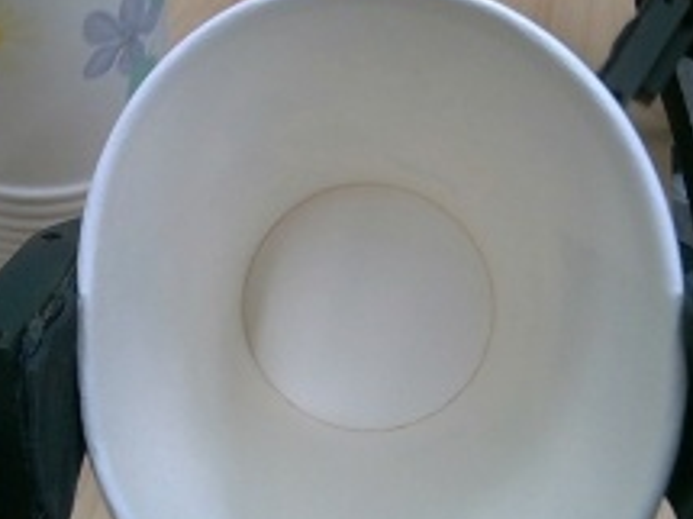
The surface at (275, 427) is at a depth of 108 millimeters.
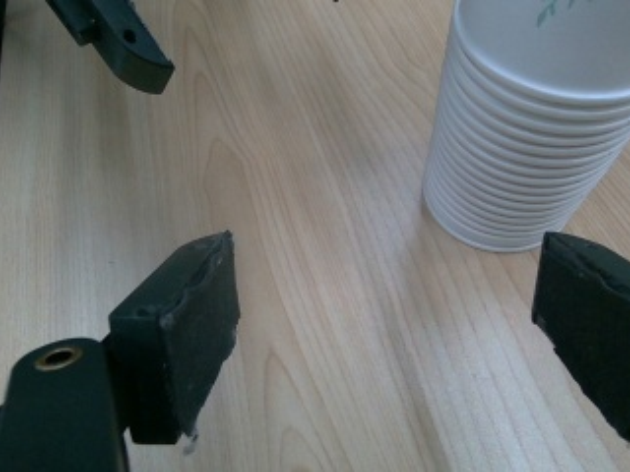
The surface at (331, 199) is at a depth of 220 millimeters.
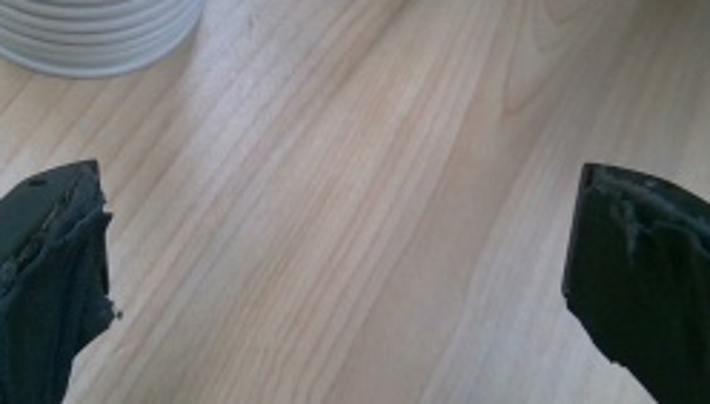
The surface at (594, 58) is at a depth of 224 millimeters.
